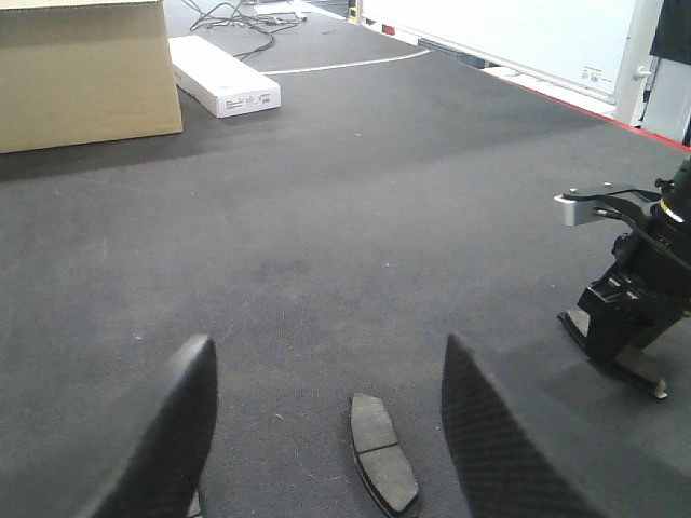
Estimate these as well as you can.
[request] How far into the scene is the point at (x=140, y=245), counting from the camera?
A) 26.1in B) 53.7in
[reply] A
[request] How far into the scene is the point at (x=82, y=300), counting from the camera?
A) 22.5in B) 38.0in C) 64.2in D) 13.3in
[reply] A
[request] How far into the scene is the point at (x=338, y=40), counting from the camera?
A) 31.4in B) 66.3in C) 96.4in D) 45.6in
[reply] B
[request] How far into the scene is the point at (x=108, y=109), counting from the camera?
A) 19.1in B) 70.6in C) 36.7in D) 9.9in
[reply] C
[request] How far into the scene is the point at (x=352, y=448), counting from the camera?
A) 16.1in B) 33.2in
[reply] A
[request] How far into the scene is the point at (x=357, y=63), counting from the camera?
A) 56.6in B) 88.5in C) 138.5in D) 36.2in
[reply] A
